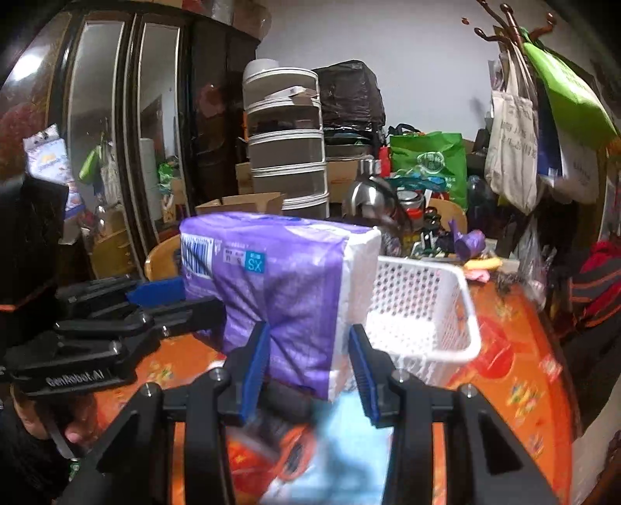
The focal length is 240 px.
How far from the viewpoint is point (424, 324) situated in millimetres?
391

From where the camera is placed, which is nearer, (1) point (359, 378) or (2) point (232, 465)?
(1) point (359, 378)

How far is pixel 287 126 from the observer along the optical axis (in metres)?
0.645

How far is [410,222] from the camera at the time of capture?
441 mm

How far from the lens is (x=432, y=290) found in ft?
1.219

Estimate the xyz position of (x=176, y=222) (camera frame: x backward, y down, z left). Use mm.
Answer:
(-1400, -291, 880)

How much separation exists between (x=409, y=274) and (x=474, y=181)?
91.9 cm

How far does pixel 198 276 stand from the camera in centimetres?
13.7

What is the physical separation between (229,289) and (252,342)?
3.8 cm

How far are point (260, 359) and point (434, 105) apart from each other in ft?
5.090

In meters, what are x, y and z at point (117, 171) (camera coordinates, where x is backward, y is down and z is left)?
(-0.635, -0.361, 0.726)

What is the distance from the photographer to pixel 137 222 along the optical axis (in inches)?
30.51

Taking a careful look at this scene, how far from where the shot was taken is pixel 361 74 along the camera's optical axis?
81.5cm

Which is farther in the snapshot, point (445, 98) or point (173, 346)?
point (445, 98)

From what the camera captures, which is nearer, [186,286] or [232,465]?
[186,286]

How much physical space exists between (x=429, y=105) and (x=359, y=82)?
526 millimetres

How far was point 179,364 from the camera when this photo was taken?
0.359m

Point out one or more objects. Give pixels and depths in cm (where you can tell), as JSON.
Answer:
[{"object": "light blue pack", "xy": [349, 439], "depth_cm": 18.6}, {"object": "red-orange patterned cover", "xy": [516, 373]}]
